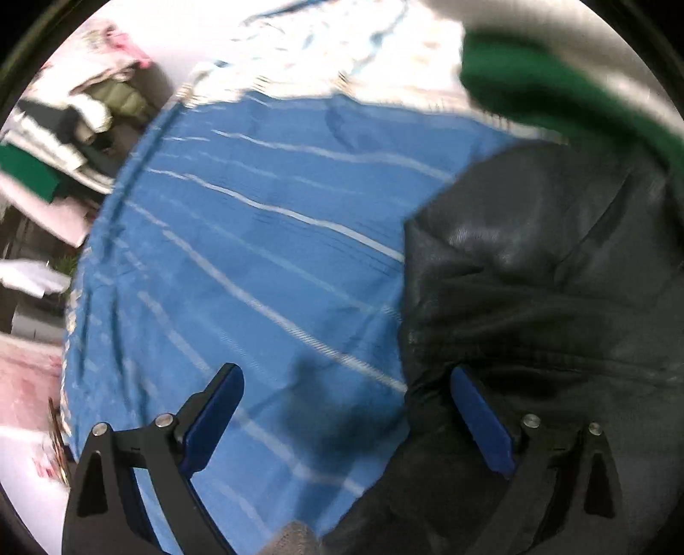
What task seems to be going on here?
The gripper seems to be handling or arranging a dark garment-like item, perhaps to fold it or pick it up.

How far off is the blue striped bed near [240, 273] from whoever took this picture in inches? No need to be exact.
8 inches

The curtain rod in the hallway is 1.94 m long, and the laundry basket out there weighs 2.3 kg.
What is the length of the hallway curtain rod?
The hallway curtain rod is 1.94 m long.

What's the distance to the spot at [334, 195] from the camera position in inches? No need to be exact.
7 inches

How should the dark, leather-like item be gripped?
Pinch a fold of it firmly between the fingers and move it slowly so it doesn't slip or snag.

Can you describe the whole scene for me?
A black gripper with blue pads on its fingers is over a blue surface with pale stripes, which looks like a bed. A dark, leather-like item lies on the right with something green above it. Assorted clothes or cloths are piled in the blurry background at the upper left.

